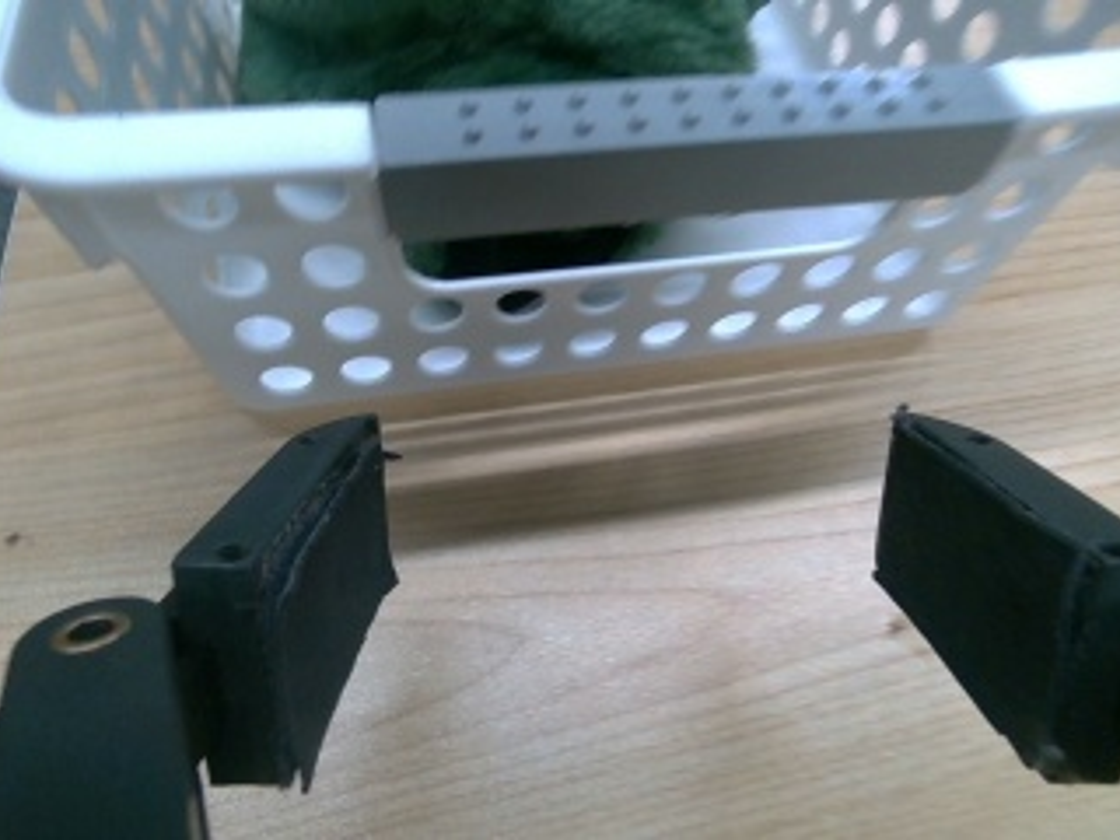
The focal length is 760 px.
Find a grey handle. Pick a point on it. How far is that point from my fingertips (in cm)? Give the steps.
Where the fingertips would meet: pixel (621, 470), depth ~ 11.4 cm
Grey handle: pixel (642, 148), depth ~ 8.6 cm
Ahead = object depth - fingertip depth = 8.6 - 11.4 = -2.8 cm
Right of the fingertips ~ 0.0 cm
Down from the fingertips ~ -3.8 cm
Total distance = sqrt(ahead**2 + right**2 + down**2) = sqrt((-2.8)**2 + 0.0**2 + (-3.8)**2) = 4.7 cm
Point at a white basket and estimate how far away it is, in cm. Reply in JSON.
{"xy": [750, 292], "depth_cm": 13.8}
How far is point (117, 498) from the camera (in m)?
0.14
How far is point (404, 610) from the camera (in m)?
0.14
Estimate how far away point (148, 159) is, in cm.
8.2
